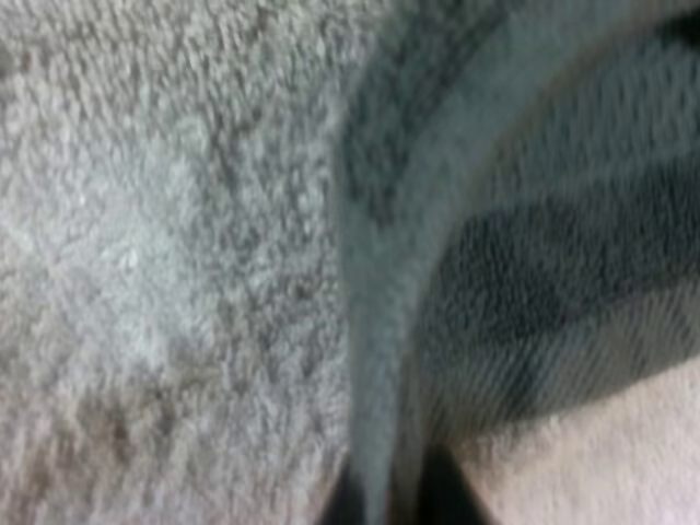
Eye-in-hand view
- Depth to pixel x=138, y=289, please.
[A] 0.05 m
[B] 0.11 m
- B
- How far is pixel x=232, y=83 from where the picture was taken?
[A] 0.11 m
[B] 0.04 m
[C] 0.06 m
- A
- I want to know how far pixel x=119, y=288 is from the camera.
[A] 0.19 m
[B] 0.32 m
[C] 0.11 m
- C
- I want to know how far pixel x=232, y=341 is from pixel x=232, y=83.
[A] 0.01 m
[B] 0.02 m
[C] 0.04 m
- C
